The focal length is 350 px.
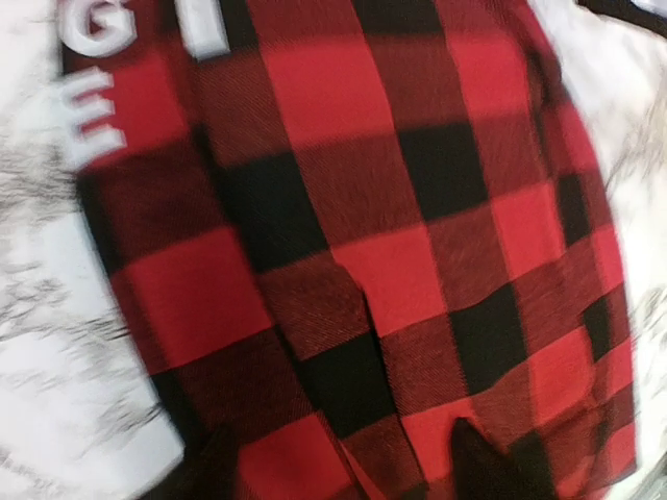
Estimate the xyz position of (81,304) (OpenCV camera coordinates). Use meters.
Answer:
(-0.098, 0.018, 0.108)

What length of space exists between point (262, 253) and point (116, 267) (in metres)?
0.06

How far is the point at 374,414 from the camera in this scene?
127 millimetres

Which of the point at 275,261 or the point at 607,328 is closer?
the point at 275,261

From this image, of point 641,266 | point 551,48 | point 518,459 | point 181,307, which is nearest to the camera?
point 181,307

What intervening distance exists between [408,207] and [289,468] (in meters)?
0.11

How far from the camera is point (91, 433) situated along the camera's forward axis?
0.11 m

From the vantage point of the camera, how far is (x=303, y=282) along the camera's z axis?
0.12 meters

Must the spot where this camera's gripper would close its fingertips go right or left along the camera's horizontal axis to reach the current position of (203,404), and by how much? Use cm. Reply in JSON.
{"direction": "left", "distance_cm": 5.1}

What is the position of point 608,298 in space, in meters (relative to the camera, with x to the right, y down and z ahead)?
(0.169, 0.026, 0.177)

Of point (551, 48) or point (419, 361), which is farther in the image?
point (551, 48)

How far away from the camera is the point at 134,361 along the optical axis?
0.372 feet

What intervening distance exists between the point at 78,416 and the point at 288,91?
0.494 feet

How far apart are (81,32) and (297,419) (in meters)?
0.18

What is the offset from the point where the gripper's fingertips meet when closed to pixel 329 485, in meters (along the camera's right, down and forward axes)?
(-0.005, 0.041, 0.031)

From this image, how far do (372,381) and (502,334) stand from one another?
61 mm

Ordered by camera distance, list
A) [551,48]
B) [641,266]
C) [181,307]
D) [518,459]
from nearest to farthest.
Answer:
[181,307], [518,459], [551,48], [641,266]

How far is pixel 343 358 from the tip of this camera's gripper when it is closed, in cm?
3.6

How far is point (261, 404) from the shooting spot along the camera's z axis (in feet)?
0.39

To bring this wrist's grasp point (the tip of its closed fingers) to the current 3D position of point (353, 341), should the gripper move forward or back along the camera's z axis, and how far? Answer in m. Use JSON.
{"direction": "forward", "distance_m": 0.033}

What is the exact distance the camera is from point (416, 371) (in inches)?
5.11

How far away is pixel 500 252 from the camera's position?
14.2cm

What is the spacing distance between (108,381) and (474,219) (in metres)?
0.16

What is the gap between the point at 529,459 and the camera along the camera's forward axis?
13.3 cm

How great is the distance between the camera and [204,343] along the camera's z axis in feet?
0.38

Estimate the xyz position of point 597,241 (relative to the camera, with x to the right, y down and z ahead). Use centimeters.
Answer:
(15.6, -1.0, 17.3)
